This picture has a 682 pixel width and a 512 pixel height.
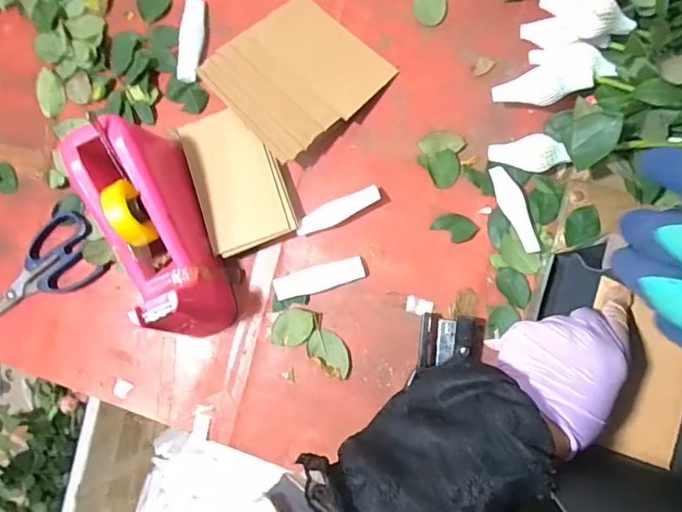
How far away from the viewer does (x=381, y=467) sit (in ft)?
0.921

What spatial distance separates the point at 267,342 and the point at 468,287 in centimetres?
20.3

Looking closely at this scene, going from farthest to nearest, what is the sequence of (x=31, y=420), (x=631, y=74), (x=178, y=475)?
(x=31, y=420), (x=178, y=475), (x=631, y=74)

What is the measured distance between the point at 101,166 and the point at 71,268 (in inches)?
6.54

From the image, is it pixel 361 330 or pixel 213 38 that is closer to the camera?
pixel 361 330

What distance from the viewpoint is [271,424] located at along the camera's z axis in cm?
48.3

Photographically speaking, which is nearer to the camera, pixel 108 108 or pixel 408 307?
pixel 408 307

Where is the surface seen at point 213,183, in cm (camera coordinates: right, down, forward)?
(-12.7, -7.2, 49.2)

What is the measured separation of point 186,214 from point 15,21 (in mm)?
337

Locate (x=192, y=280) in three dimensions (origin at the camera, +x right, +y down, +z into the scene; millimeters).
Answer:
(-132, 22, 437)

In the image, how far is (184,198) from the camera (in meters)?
0.475

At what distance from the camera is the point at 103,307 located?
512mm

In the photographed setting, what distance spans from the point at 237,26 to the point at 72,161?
227 mm

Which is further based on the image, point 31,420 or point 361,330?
point 31,420

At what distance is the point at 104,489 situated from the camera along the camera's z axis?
1040 mm

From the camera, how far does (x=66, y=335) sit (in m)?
0.531

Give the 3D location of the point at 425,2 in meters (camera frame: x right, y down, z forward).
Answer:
(0.085, -0.254, 0.494)

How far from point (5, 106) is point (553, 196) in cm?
60.2

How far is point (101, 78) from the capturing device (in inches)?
21.05

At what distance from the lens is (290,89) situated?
0.485m

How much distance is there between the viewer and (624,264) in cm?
26.3

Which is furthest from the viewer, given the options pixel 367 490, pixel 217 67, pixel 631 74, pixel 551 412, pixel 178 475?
pixel 178 475

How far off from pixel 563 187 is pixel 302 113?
258 millimetres
